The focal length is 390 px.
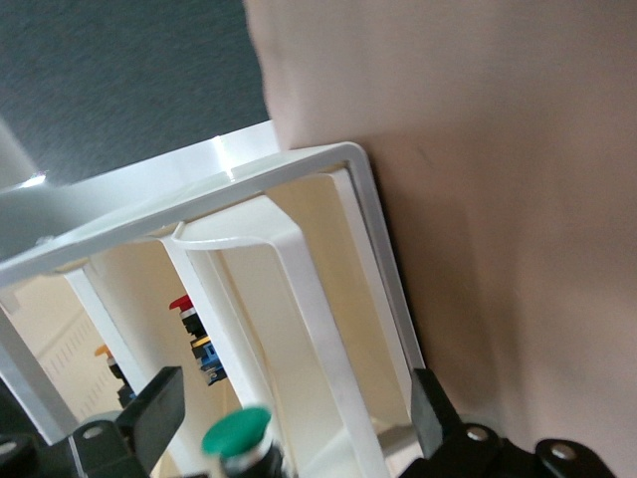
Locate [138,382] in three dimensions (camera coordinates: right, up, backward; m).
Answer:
(-0.137, -0.105, -0.287)

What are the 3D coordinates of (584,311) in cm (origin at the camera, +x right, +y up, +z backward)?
(9.7, -2.5, -14.0)

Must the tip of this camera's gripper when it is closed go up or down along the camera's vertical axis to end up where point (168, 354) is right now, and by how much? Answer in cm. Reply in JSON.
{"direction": "down", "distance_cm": 3.1}

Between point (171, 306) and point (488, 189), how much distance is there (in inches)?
10.53

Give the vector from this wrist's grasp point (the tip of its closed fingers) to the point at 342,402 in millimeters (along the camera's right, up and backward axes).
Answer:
(23, -34, -68)

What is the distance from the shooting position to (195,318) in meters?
0.322

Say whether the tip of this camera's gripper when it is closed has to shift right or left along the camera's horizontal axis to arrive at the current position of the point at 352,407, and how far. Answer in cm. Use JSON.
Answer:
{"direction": "right", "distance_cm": 2.9}

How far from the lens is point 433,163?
21.0 centimetres

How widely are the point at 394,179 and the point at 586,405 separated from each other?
16.8 centimetres

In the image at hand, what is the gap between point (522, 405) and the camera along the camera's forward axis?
0.687ft

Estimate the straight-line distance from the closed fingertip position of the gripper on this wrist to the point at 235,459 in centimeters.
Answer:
7.2

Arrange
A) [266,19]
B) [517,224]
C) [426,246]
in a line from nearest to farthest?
[517,224]
[426,246]
[266,19]

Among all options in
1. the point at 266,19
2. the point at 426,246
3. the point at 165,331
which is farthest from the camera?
the point at 266,19

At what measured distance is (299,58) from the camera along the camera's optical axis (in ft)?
1.274

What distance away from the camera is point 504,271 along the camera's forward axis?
0.181m

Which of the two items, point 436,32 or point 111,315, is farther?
point 111,315

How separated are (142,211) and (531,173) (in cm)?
27.1

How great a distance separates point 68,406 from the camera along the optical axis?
11.42 inches

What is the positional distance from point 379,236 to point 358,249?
0.020 m

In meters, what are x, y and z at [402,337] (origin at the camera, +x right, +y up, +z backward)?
(0.071, -0.082, -0.338)

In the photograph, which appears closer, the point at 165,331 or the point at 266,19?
the point at 165,331

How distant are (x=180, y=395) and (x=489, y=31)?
0.177 m

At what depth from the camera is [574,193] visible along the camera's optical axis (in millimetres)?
126

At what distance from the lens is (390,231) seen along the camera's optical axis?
0.315 meters

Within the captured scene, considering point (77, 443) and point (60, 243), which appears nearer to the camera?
point (77, 443)

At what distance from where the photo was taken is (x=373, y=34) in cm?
22.1

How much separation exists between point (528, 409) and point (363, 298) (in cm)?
17.5
